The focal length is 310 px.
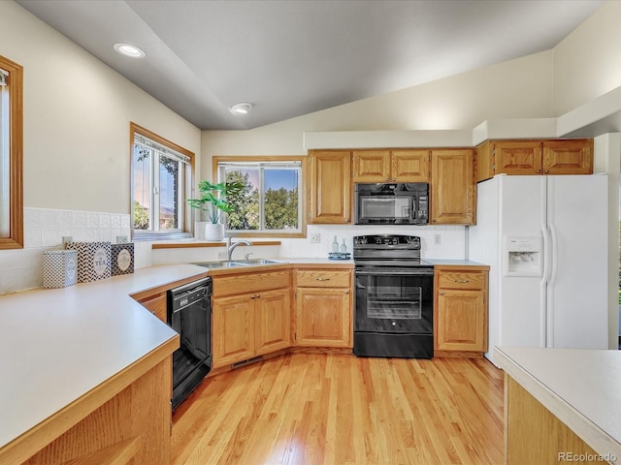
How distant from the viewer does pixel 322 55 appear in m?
2.36

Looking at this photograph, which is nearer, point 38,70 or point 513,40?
point 38,70

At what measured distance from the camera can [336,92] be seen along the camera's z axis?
3141 millimetres

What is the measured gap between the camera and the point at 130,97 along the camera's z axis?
94.7 inches

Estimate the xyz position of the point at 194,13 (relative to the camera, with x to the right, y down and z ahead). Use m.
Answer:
(-0.64, -1.21, 1.68)

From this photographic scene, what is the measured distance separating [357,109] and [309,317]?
241 cm

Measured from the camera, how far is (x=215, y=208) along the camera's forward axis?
136 inches

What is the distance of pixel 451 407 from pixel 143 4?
3019mm

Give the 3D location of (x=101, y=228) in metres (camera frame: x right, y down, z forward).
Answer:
(-1.48, -0.03, 2.16)

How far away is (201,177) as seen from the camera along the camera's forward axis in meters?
3.58

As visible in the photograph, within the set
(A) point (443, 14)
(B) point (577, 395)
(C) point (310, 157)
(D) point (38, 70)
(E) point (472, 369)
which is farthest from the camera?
(C) point (310, 157)

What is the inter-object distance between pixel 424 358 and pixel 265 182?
2545 mm

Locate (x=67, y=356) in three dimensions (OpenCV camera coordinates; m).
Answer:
(-0.60, 0.31, 0.75)

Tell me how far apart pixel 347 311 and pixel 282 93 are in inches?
84.9

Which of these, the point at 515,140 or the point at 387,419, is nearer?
the point at 387,419

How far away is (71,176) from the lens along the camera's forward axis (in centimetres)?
191

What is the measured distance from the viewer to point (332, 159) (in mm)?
3225

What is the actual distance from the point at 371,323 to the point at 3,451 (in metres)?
2.74

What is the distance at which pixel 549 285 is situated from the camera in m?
2.56

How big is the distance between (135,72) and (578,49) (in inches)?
159

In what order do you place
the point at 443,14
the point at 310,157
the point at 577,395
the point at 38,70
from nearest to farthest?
the point at 577,395 < the point at 38,70 < the point at 443,14 < the point at 310,157

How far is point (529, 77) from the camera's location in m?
3.39

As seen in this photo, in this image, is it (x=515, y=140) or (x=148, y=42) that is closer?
(x=148, y=42)
